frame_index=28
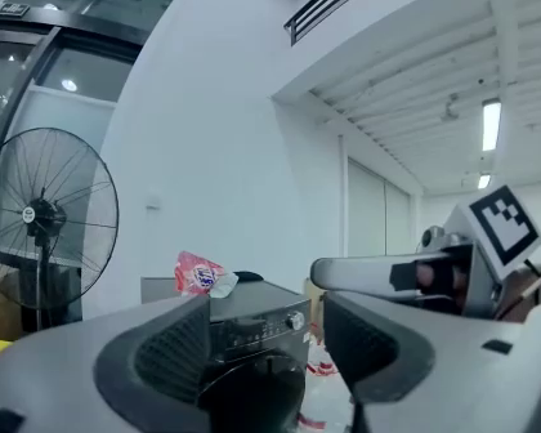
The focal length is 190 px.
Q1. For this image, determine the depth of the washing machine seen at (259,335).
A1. 0.58 metres.

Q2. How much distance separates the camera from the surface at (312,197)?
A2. 1.96 metres.

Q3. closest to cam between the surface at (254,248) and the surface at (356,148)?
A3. The surface at (254,248).

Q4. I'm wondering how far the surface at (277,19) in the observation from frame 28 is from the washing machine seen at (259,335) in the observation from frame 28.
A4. 3.23 metres.

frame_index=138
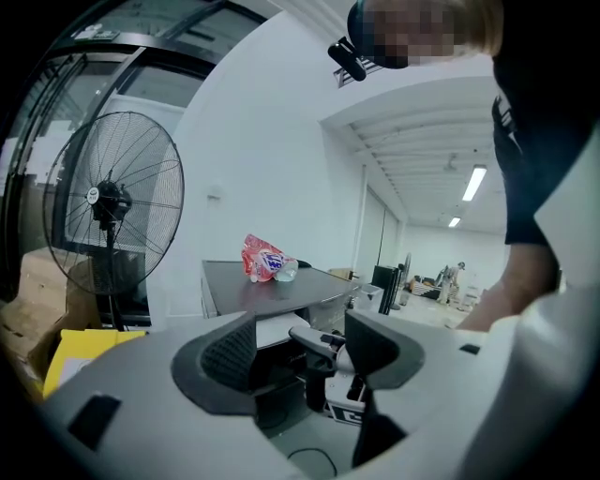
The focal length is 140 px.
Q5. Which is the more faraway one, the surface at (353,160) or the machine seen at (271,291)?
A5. The surface at (353,160).

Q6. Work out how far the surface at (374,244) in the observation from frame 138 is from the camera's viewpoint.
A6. 2.99 metres.

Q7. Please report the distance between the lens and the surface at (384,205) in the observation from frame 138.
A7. 3.27 metres.

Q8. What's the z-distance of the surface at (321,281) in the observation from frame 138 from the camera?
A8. 0.61 metres.

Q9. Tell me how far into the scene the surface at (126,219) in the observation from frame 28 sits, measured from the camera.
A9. 1.00 metres.

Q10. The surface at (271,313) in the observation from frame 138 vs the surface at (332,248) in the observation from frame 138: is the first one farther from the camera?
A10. No.

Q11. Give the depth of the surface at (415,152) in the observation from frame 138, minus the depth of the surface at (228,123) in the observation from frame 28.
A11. 0.23 metres.

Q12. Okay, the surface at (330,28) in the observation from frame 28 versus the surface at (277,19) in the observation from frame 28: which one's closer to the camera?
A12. The surface at (330,28) in the observation from frame 28.

